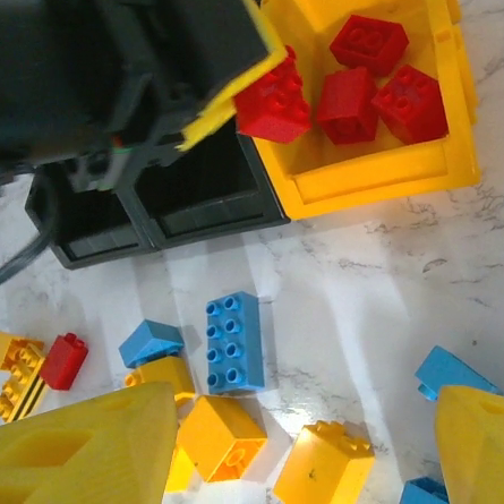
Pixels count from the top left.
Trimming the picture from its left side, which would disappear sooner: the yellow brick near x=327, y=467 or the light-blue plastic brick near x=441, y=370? The yellow brick.
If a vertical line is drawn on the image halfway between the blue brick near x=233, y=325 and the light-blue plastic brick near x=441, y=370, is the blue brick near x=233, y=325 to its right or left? Left.
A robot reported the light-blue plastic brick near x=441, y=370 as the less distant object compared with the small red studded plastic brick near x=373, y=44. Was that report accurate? Yes.
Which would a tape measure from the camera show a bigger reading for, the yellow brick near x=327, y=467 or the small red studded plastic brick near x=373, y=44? The small red studded plastic brick.
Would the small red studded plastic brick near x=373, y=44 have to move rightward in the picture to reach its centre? No.
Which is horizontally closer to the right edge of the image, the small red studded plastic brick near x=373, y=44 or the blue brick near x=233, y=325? The small red studded plastic brick.
